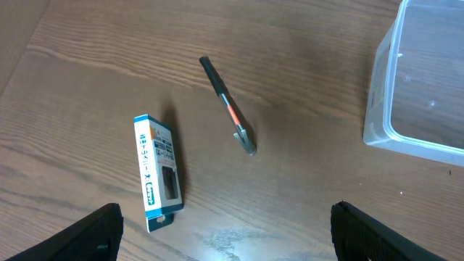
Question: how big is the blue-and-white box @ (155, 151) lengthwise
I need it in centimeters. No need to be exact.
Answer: It comes to about 16 cm.

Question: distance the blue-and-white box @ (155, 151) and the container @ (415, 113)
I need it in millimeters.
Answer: About 373 mm.

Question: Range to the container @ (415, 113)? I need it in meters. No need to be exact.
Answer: Maybe 0.34 m.

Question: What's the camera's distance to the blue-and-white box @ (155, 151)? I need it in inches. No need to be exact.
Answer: 12 in.

